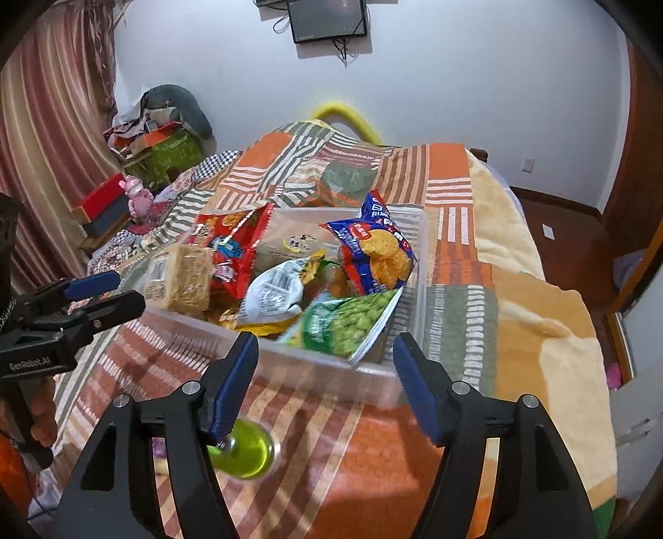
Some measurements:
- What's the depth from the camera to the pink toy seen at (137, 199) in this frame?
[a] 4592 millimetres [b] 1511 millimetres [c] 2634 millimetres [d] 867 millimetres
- [d]
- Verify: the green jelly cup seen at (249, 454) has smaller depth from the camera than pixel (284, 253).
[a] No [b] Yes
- [b]
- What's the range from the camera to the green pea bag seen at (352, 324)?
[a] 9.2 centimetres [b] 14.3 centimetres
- [b]
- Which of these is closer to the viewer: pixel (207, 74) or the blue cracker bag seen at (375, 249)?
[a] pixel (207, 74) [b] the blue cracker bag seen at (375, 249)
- [b]
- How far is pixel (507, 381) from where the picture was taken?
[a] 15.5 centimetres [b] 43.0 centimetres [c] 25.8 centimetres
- [a]
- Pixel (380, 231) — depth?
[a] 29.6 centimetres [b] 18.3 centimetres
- [b]
